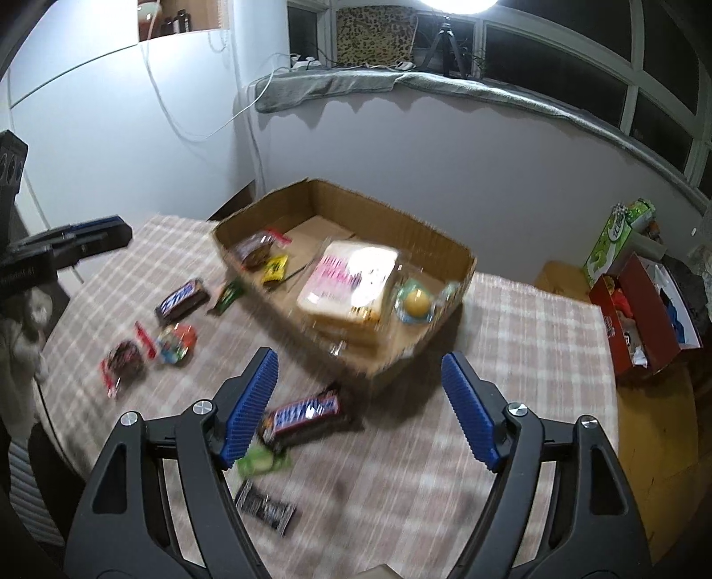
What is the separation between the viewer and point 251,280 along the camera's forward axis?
0.23 metres

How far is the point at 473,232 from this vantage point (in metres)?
0.72

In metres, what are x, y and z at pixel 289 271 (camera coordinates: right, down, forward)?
(-0.079, -0.012, 0.318)

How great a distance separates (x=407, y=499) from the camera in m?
0.15

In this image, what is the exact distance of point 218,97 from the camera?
0.54 metres

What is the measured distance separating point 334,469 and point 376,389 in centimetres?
7.3

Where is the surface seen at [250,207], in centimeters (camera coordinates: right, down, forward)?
(-13.5, -9.4, 32.0)

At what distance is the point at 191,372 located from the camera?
230mm

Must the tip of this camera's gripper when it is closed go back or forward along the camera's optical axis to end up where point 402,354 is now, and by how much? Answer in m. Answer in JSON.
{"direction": "forward", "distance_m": 0.050}

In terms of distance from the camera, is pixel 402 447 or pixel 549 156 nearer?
pixel 402 447

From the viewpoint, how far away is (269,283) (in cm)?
30.2

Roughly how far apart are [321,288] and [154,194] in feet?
1.69

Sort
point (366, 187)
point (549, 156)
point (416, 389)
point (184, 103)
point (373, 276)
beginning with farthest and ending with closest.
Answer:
point (366, 187) > point (549, 156) > point (184, 103) > point (373, 276) > point (416, 389)

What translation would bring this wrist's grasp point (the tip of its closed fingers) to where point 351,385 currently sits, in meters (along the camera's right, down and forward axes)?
(-0.005, 0.046, 0.079)

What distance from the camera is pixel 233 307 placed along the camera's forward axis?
29.0 cm

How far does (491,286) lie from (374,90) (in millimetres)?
526

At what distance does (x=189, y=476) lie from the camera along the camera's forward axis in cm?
4.4

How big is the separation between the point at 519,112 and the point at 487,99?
0.08m

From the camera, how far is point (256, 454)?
176mm

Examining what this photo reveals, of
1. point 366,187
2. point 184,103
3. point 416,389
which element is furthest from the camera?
point 366,187

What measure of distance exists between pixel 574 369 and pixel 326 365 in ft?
0.85

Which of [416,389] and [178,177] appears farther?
[178,177]

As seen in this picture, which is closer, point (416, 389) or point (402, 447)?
point (402, 447)

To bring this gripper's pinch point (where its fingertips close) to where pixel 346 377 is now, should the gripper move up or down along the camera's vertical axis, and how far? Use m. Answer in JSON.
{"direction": "down", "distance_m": 0.037}

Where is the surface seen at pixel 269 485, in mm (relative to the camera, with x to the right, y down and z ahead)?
(-68, 157, 161)

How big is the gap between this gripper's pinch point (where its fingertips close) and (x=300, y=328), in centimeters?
7.7

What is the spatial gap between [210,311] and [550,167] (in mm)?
759
